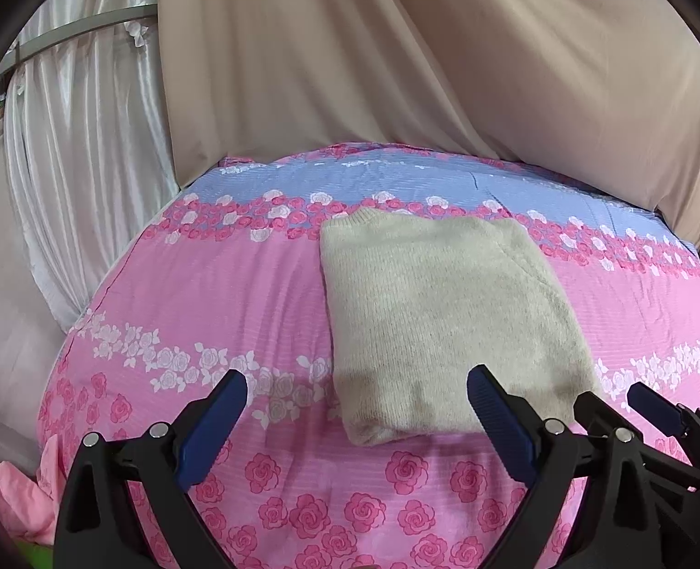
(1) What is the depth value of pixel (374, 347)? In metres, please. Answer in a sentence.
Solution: It's 0.204 meters away.
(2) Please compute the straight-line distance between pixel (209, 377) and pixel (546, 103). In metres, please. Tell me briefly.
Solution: About 0.712 meters apart.
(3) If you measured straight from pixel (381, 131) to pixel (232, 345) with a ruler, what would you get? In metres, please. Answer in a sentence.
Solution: They're about 0.572 meters apart.
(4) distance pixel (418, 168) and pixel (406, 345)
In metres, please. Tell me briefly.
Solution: About 0.427 meters, straight-line.
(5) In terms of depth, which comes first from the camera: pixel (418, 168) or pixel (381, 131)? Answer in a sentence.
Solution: Pixel (418, 168) sits closer.
